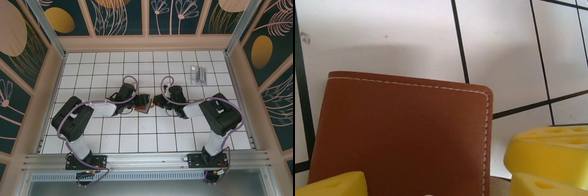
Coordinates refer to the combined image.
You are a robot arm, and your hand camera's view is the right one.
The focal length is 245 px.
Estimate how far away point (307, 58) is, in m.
0.11
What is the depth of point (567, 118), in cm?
24.1
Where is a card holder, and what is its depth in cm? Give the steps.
Pixel: (404, 142)
Edges: (312, 155), (490, 161)
Apparent size = √((490 - 312)² + (161 - 155)²) = 178 px
Real size ≈ 7.1 cm
Depth = focal length · real size / apparent size = 245 · 7.1 / 178 = 9.8 cm
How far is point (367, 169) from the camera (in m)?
0.09
